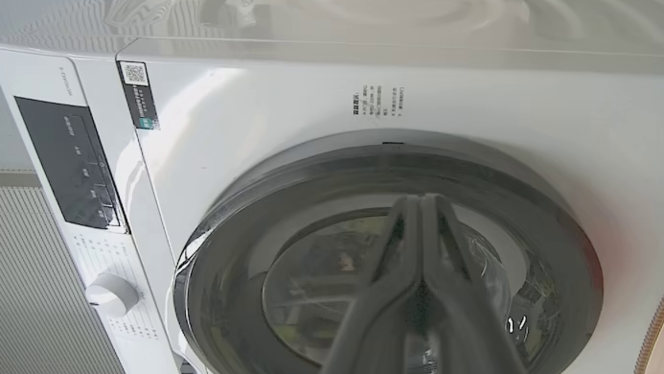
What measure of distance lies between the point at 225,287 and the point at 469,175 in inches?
10.93

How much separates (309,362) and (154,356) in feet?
0.656

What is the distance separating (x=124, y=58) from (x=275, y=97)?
5.07 inches

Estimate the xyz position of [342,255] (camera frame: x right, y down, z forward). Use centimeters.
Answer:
(1.4, 7.2, 51.8)

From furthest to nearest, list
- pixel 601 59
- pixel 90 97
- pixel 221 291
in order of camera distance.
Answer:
1. pixel 221 291
2. pixel 90 97
3. pixel 601 59

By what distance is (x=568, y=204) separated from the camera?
406 mm

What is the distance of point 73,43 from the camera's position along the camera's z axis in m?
0.433

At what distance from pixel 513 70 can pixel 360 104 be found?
0.430ft

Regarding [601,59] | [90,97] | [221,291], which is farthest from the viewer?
[221,291]

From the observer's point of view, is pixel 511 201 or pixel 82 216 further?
pixel 82 216

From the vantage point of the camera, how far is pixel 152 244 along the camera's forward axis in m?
0.538

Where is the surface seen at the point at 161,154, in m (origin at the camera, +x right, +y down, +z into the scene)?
(-0.154, -0.031, 0.462)

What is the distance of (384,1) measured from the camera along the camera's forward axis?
1.654 ft

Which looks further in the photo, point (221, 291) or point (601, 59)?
point (221, 291)

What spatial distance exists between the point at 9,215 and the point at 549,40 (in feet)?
5.347

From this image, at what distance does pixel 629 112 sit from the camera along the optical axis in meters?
0.366

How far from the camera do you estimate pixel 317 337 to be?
0.610 meters

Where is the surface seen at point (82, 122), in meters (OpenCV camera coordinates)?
(-0.223, -0.060, 0.460)

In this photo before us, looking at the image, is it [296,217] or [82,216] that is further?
[82,216]

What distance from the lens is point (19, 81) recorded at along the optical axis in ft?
1.485

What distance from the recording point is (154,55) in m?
0.408

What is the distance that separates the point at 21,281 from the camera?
171.2 centimetres

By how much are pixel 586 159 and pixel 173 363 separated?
0.556m
